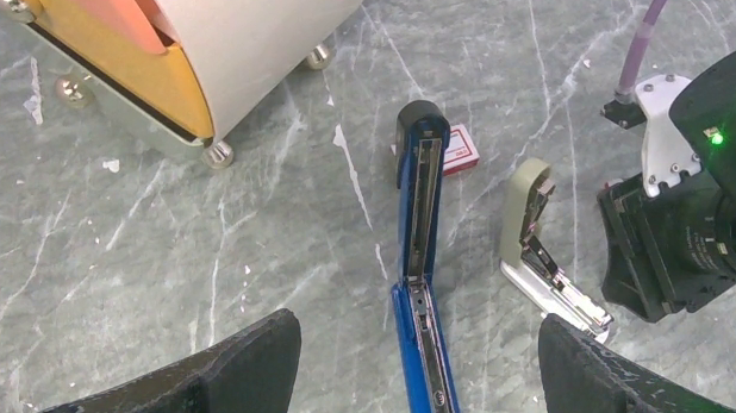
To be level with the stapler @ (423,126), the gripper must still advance 6.2 inches.
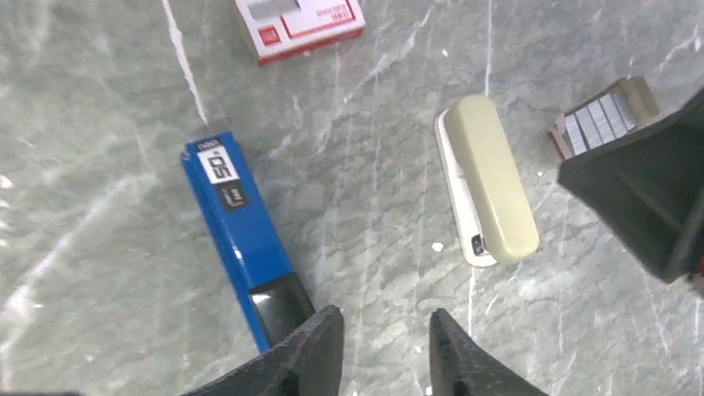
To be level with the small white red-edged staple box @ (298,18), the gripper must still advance 7.9 inches.
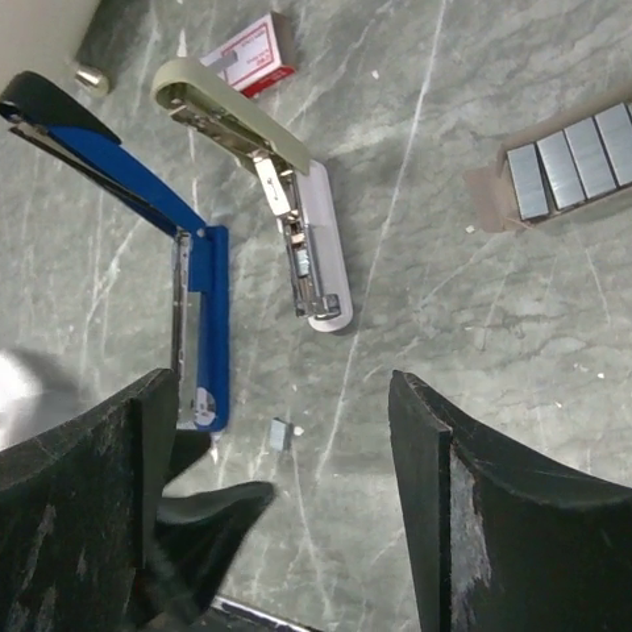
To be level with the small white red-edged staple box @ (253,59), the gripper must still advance 10.9 inches.
